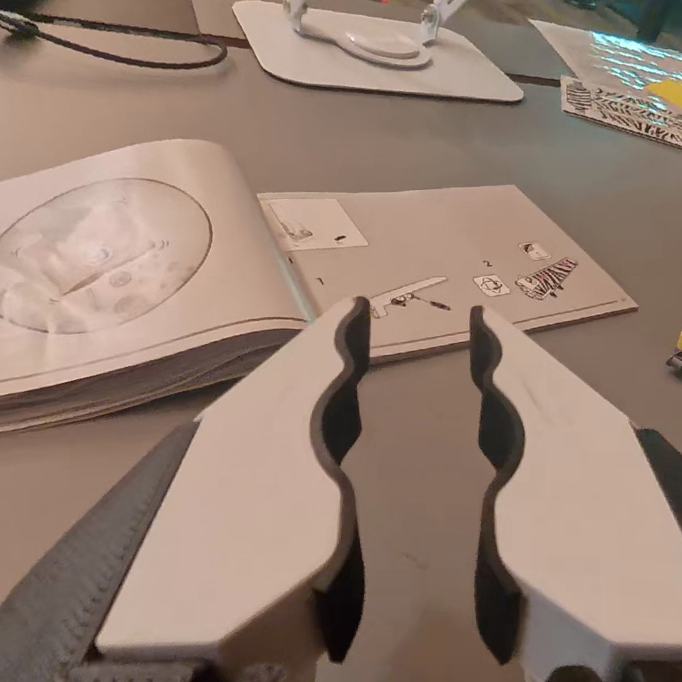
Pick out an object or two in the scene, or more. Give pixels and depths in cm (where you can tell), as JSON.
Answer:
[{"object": "open instruction booklet", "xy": [67, 286], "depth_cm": 23.6}, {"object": "cable", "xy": [23, 27]}, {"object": "white stand", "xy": [381, 48], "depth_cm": 50.1}, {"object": "clear bag", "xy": [679, 110]}]

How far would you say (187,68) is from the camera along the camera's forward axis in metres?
0.42

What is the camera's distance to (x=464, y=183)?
381 millimetres

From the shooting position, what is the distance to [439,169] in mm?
389

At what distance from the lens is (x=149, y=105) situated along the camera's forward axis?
0.39 meters

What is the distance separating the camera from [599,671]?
0.06m

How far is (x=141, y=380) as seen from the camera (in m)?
0.21

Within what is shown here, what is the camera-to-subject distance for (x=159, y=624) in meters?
0.07

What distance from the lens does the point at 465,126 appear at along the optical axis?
44.7cm
